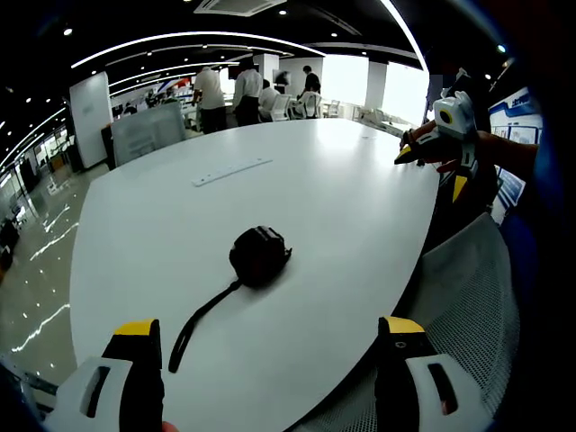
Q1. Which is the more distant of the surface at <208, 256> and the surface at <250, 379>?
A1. surface at <208, 256>

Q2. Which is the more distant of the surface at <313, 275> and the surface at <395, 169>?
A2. surface at <395, 169>

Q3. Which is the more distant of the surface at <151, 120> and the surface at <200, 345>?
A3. surface at <151, 120>

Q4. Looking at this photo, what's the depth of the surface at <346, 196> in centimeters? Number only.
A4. 49.4

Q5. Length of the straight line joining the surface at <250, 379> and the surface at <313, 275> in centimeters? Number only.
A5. 19.4

